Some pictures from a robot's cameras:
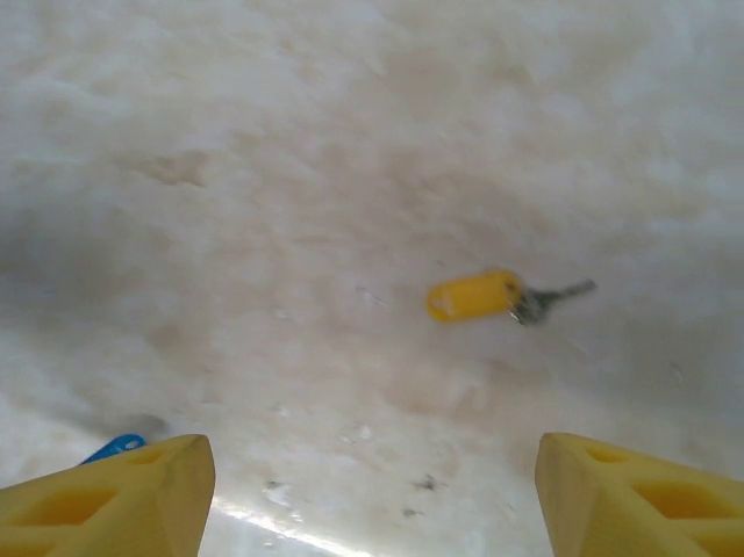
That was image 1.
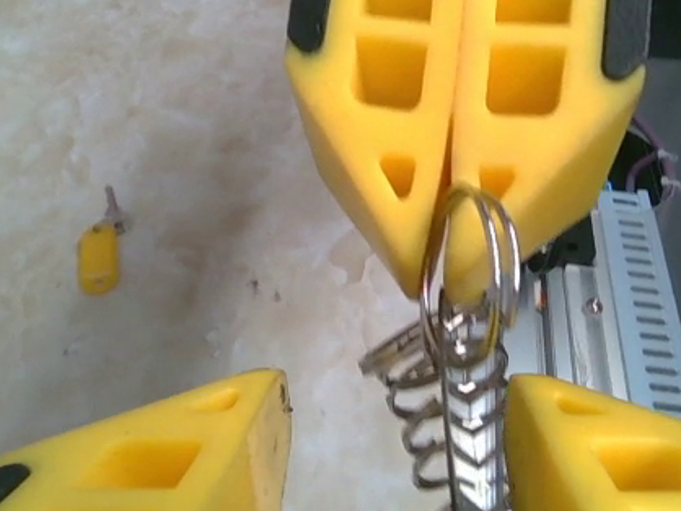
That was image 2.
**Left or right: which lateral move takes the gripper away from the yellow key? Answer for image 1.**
left

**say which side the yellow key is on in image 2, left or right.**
left

